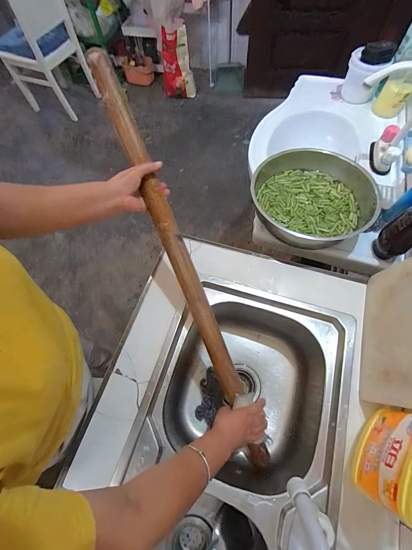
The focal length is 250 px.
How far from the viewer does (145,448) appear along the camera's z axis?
485 millimetres

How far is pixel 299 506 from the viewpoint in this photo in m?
0.276

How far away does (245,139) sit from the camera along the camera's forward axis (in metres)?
1.917

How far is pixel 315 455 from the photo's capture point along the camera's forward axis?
0.489 m

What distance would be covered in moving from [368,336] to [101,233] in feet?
4.855

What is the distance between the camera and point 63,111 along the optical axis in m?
2.049

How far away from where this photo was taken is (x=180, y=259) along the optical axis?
1.693 ft

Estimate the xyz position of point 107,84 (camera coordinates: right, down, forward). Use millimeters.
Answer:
(-182, -353, 465)

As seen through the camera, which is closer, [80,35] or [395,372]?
[395,372]

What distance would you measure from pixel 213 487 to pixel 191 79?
2539mm

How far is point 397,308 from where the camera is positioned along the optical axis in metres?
0.473

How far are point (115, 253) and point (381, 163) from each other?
53.62 inches

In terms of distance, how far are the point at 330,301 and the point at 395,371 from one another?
0.606 ft

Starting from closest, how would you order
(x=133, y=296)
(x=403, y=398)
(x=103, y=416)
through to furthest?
(x=403, y=398) → (x=103, y=416) → (x=133, y=296)

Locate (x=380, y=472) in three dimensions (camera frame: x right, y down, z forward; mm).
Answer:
(260, 294, 375)

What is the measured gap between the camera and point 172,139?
1.888 meters

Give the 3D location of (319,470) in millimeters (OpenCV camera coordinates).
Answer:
(213, 367, 473)

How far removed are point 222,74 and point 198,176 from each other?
1237 millimetres

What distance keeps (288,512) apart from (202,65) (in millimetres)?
2834

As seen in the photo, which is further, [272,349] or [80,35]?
[80,35]

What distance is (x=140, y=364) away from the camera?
2.031ft

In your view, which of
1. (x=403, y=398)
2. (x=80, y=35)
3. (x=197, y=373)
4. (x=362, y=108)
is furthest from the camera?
(x=80, y=35)

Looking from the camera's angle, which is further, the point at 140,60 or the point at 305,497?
the point at 140,60
